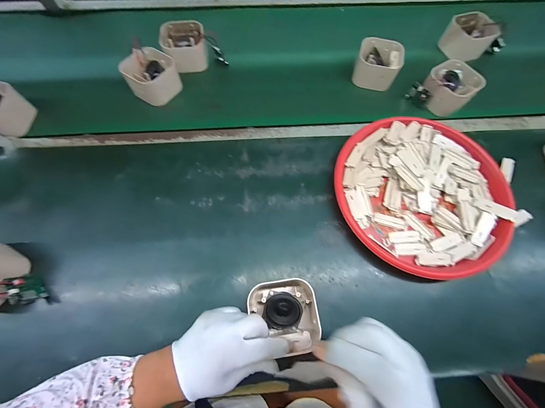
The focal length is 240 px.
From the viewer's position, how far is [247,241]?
0.400 metres

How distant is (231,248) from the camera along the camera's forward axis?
394 mm

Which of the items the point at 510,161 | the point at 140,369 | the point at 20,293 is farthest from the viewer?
the point at 510,161

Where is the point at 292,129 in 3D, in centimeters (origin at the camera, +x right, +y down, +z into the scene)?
(4.0, -15.2, 49.3)

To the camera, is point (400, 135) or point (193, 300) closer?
point (193, 300)

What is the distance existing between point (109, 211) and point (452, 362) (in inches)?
22.72

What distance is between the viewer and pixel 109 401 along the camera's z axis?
0.846ft

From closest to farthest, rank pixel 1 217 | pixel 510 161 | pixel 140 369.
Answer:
1. pixel 140 369
2. pixel 1 217
3. pixel 510 161

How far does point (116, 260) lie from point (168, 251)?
0.079m

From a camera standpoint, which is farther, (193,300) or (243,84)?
(243,84)

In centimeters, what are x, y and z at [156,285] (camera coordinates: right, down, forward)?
(-17.7, 12.5, 36.8)

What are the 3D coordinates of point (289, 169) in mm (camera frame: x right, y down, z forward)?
(32, -65, 452)

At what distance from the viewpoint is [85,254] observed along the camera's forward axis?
1.266 feet

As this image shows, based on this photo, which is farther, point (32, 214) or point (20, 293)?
point (32, 214)

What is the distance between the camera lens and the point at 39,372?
32.8cm

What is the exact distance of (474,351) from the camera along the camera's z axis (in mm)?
351

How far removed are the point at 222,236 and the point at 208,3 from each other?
0.678 meters

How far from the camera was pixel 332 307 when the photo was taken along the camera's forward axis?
0.370 metres

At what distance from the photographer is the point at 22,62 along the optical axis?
61.0 cm

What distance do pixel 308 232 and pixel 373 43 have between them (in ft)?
1.438

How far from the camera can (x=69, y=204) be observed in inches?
16.14

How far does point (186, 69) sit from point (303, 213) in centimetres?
41.2

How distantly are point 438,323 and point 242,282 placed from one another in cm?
30.3
